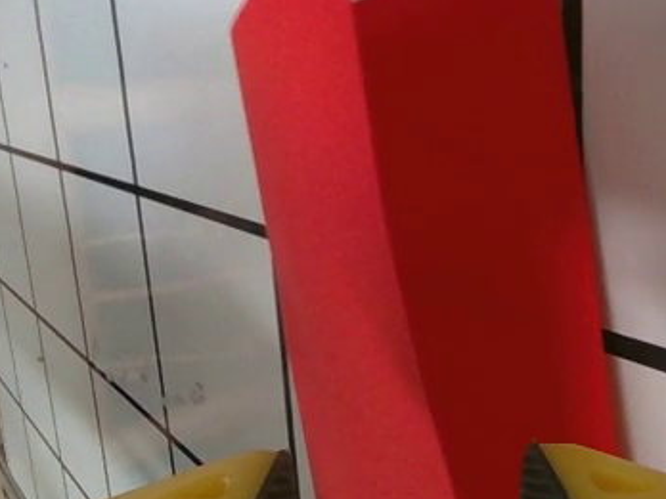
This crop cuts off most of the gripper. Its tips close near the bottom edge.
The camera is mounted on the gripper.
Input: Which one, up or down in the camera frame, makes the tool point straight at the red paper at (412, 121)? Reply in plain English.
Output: Going by the hand-eye camera, the hand must shift toward the red paper up.
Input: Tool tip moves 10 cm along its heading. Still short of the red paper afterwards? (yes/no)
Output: No
